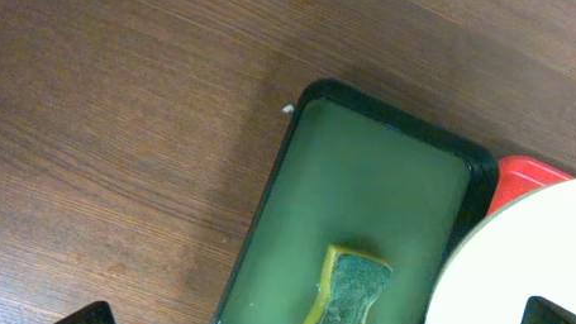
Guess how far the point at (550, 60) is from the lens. 0.40 meters
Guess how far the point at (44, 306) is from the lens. 0.34 meters
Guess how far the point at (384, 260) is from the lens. 0.37 meters
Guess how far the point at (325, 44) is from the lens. 0.38 meters
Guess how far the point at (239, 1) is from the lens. 0.37 meters
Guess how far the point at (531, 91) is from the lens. 0.40 meters
